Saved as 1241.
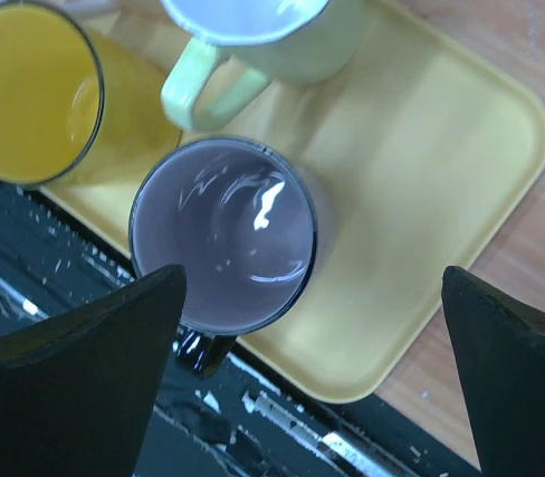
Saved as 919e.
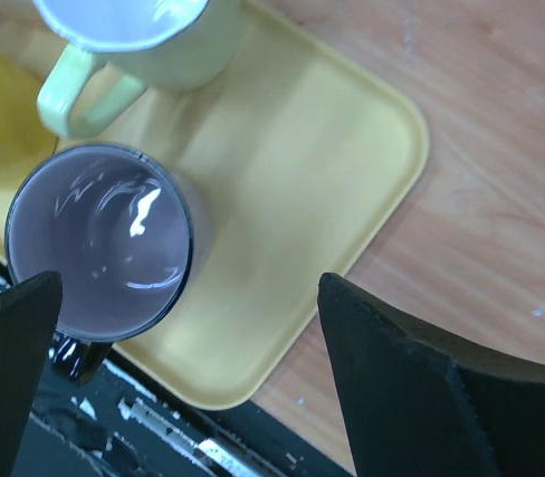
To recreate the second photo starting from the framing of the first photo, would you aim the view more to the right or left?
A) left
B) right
B
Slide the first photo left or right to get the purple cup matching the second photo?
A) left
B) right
A
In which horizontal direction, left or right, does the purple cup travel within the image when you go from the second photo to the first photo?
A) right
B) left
A
